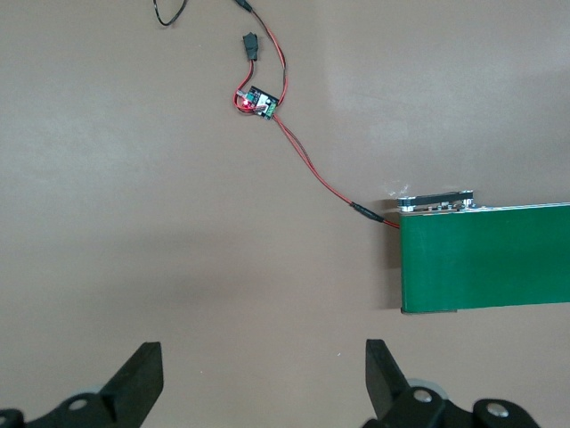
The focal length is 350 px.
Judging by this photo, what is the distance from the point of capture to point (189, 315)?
0.606 metres

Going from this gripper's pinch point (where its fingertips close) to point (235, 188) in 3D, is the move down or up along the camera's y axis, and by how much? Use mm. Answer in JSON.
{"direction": "up", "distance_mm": 111}

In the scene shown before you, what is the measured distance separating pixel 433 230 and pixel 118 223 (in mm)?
507

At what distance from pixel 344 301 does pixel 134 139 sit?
445mm

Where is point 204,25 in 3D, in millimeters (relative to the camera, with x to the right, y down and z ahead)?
(-130, -300, 535)

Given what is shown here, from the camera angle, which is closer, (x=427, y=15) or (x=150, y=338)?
(x=427, y=15)

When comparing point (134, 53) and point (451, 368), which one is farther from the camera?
point (451, 368)

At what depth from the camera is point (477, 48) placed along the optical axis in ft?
1.743

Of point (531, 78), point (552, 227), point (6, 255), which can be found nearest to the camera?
point (552, 227)

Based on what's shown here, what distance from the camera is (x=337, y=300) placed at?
596 millimetres

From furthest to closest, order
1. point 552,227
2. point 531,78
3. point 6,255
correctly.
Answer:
point 6,255, point 531,78, point 552,227

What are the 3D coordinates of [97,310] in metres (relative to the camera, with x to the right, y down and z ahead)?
(-0.338, 0.165, 0.608)

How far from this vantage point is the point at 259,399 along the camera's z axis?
0.627 metres

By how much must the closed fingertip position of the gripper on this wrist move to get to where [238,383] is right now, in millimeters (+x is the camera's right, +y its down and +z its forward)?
(-80, 239, 459)

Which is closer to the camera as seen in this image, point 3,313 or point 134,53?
point 134,53

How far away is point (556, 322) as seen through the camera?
59.3cm

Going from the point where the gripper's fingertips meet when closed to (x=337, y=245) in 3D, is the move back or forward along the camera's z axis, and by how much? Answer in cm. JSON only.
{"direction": "forward", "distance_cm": 41.8}

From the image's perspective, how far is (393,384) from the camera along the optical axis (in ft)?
0.375

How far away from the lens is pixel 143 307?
0.605m

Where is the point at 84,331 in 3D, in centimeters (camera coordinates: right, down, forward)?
(-36.6, 20.3, 61.4)

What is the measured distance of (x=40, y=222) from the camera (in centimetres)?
58.7

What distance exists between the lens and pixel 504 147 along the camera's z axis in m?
0.552

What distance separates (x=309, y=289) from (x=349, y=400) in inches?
8.82

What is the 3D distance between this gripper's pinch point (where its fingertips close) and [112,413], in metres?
0.071

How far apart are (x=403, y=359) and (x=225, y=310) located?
327mm

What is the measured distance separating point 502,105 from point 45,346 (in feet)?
2.903

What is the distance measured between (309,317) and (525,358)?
0.388 meters
